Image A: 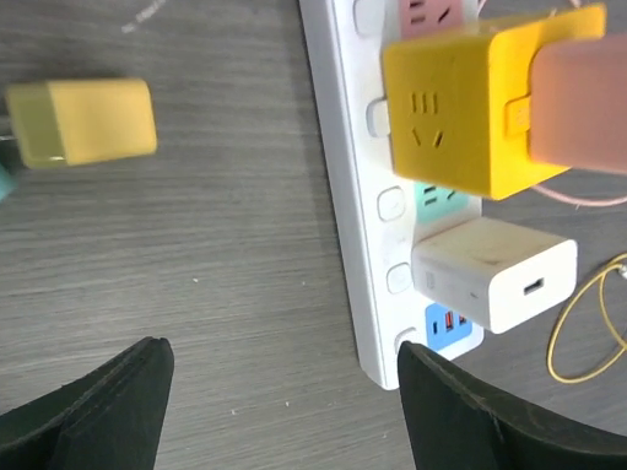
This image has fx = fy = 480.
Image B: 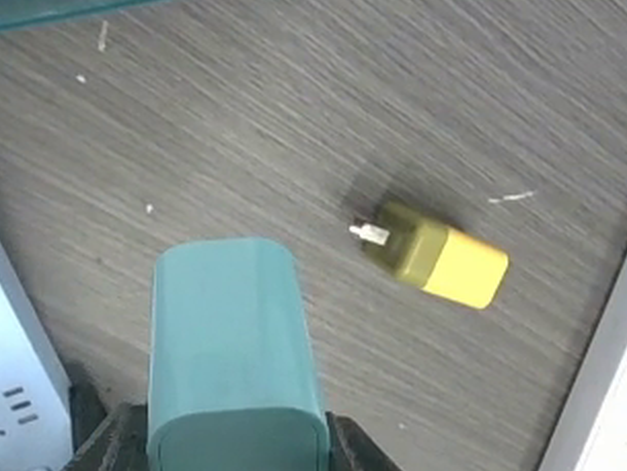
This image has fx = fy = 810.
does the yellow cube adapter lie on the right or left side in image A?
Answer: left
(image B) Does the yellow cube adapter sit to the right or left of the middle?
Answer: right
